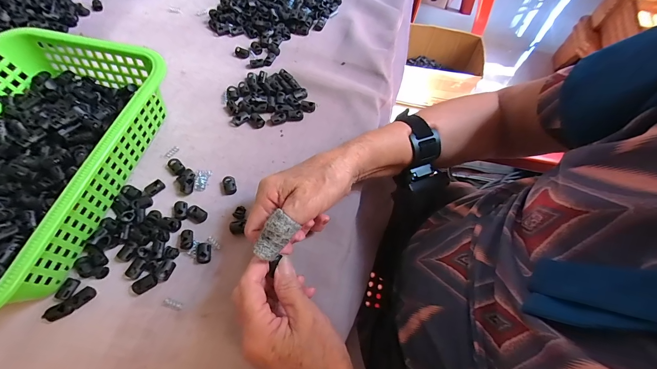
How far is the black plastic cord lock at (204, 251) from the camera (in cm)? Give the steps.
Opposite edges: (203, 242), (203, 264)
Real size ≈ 2.2 cm
Size in the image = 264 - 242 = 22 px
Focal length ≈ 290 px
Depth = focal length × real size / size in the image = 290 × 2.2 / 22 = 29.0 cm
